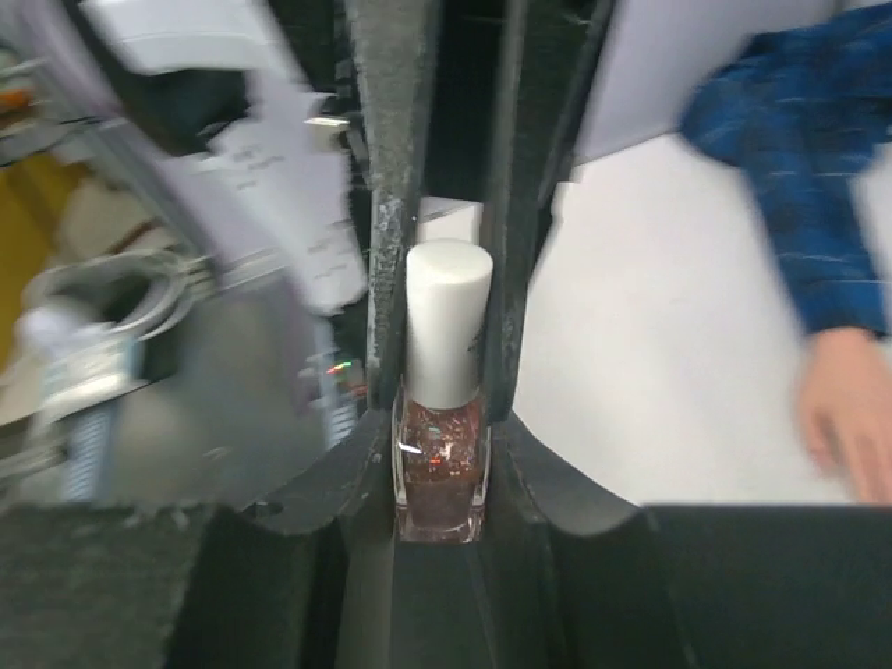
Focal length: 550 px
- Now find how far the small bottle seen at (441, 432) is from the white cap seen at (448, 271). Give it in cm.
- I'd say 3.5 centimetres.
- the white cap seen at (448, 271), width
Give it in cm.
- Just about 1.4 centimetres.
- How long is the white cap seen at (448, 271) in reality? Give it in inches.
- Roughly 1.3 inches.
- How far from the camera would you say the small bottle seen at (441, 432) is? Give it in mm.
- It's about 111 millimetres away.
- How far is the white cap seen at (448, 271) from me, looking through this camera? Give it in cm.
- Estimated at 9.5 centimetres.
